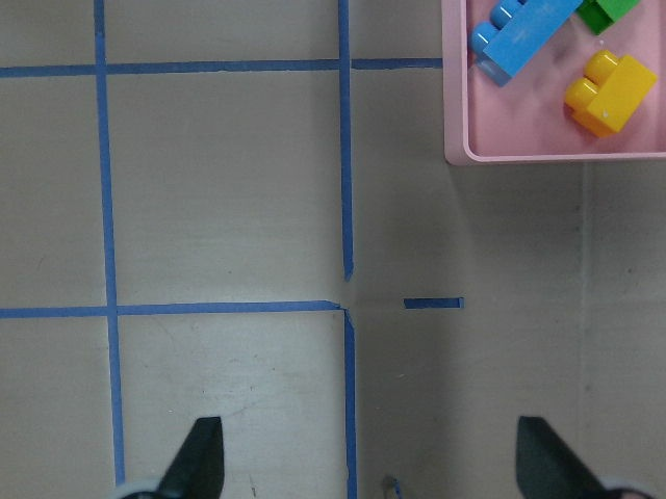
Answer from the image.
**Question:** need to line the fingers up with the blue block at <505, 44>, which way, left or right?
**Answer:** right

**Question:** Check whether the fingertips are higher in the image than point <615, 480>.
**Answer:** yes

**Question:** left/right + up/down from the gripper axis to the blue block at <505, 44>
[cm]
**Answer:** right by 14.0 centimetres / up by 21.4 centimetres

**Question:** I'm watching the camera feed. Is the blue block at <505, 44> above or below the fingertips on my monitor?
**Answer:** above

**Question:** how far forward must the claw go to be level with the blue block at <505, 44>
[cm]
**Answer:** about 30.7 centimetres

